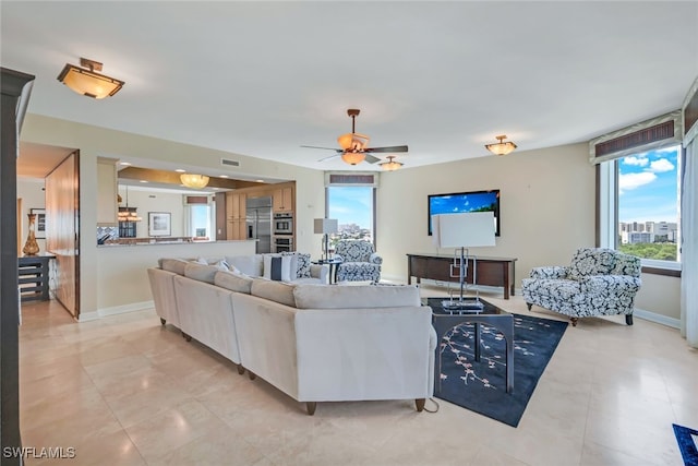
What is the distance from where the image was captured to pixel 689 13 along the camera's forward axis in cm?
211

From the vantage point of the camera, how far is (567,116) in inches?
160

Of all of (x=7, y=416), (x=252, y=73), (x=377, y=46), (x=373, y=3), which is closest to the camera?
(x=7, y=416)

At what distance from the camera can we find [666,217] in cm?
450

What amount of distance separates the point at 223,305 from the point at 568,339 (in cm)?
370

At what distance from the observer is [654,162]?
466 cm

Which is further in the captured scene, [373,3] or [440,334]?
[440,334]

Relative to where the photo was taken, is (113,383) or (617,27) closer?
(617,27)

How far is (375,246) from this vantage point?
8172 mm

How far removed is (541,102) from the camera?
358 cm

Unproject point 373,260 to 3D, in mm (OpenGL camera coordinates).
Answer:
(502, -558, -6738)

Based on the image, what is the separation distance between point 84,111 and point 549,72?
16.4 ft

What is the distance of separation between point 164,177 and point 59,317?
3.68 meters

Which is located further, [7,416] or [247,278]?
[247,278]

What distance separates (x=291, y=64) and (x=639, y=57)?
2817mm

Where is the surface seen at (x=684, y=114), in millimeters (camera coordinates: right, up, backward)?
(3796, 1346, -3729)

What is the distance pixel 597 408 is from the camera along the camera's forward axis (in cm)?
229

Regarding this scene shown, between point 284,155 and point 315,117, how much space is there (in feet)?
7.64

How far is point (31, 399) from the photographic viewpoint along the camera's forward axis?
2406 millimetres

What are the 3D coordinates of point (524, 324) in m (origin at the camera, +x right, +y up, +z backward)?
(2.24, -1.17, -4.22)

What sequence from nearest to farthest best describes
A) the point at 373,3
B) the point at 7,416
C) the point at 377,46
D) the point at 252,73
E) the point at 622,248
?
the point at 7,416, the point at 373,3, the point at 377,46, the point at 252,73, the point at 622,248

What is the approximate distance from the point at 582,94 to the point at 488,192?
3113 millimetres

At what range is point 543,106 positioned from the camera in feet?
12.2
